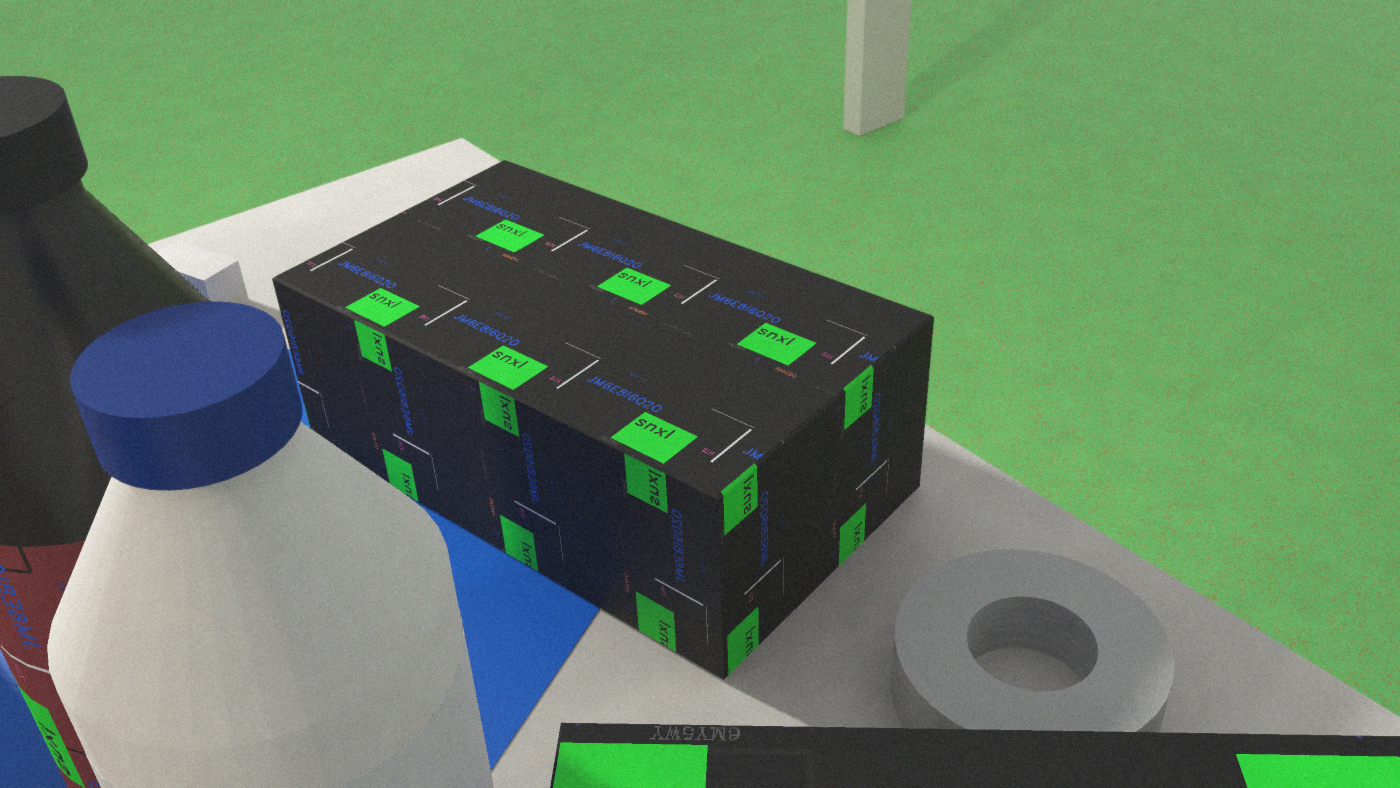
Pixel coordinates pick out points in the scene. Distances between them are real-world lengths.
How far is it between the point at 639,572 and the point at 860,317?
3.71 inches

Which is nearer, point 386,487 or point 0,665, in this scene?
point 386,487

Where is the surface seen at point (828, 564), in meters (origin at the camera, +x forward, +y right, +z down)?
(0.374, 0.036, 0.048)

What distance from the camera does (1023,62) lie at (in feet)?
9.722

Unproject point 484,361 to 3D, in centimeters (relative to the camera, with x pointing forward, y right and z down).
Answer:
(35.9, -5.8, -0.9)

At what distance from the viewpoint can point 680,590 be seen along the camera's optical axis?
1.115 feet

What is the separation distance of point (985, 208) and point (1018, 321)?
1.243ft

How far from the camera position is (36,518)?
0.238 metres

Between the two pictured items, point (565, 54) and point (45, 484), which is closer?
point (45, 484)

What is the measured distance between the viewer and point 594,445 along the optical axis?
0.333 meters

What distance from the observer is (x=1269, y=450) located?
1833 mm

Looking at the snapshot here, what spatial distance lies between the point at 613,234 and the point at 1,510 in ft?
0.704

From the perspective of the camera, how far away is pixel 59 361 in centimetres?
23.1

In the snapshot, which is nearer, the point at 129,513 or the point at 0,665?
the point at 129,513

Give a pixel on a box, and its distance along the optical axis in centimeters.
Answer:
[616, 399], 34.3 centimeters

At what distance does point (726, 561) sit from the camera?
1.067 feet

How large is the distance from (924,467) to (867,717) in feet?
0.339

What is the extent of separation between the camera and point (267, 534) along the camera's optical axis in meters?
0.197
